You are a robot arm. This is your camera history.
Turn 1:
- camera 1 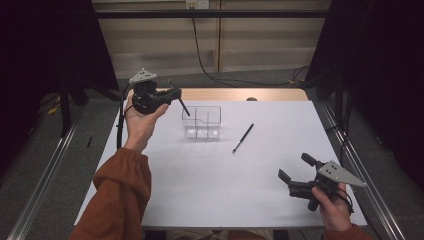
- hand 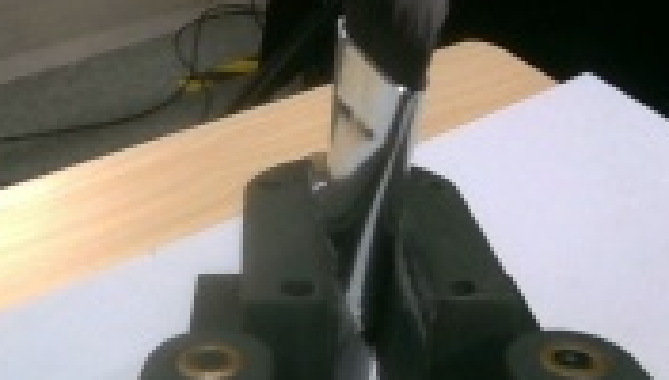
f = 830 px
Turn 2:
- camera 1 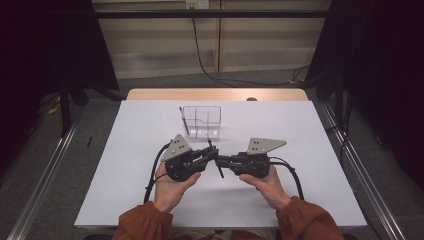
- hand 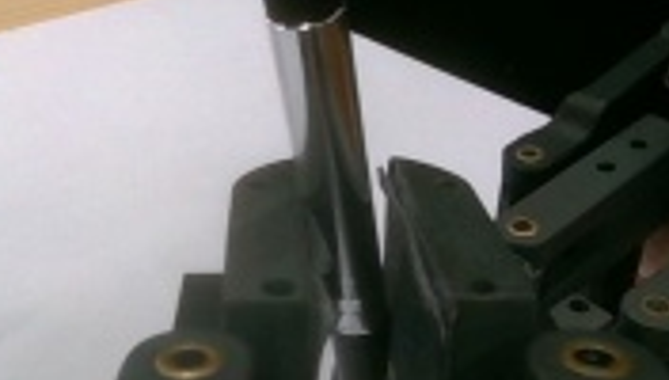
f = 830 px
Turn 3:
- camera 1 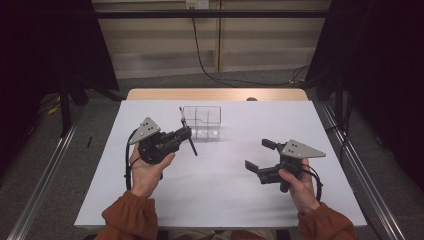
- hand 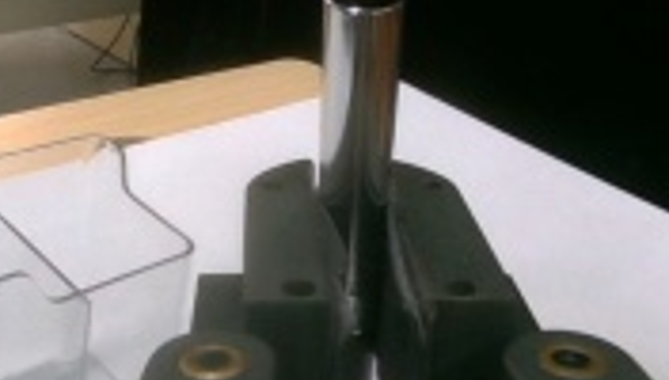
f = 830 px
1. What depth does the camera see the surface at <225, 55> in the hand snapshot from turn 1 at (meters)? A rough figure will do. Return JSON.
{"estimate_m": 1.9}
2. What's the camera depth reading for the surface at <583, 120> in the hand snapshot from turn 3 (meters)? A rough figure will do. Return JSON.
{"estimate_m": 1.2}
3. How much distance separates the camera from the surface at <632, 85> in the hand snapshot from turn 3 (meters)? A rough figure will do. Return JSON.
{"estimate_m": 1.1}
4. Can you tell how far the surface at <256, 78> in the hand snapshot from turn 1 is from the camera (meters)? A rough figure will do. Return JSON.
{"estimate_m": 1.6}
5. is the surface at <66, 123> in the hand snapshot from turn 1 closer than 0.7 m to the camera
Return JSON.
{"estimate": false}
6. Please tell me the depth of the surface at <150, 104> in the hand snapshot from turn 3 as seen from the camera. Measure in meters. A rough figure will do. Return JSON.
{"estimate_m": 0.6}
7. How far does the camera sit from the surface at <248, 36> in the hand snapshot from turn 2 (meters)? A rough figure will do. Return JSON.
{"estimate_m": 0.5}
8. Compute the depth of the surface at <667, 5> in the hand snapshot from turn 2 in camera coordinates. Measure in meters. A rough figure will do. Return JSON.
{"estimate_m": 0.9}
